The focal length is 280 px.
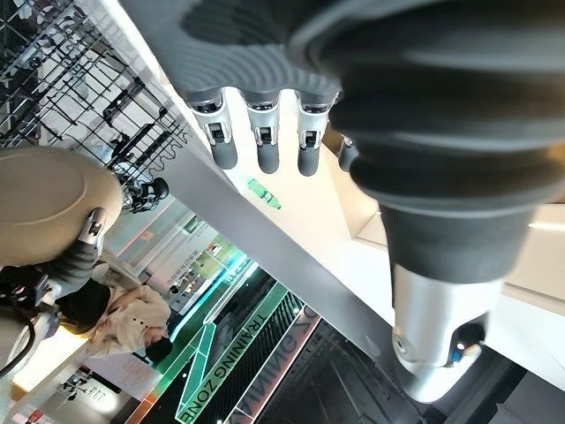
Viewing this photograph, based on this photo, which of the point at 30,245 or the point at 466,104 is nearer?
the point at 466,104

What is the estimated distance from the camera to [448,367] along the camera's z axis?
12.5cm

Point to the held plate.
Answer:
[53, 199]

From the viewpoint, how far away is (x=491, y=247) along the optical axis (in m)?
0.08

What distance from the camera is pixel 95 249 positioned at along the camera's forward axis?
34.7 cm

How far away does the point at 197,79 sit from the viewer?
8.8cm

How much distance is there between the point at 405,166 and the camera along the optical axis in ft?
0.22

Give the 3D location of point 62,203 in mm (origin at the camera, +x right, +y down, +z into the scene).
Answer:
(-261, -28, 322)

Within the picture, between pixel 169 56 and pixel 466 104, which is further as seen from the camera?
pixel 169 56

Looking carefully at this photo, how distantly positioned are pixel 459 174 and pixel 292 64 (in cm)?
5.0

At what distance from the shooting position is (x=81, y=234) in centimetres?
33.5

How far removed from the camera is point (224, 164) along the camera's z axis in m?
0.16

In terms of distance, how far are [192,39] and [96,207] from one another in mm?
348

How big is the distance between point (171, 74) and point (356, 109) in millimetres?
61

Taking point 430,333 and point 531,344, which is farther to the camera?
point 531,344

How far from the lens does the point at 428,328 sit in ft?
0.36

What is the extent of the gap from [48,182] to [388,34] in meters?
0.41

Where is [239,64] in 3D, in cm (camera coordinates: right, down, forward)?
(-1.4, -4.7, 8.0)
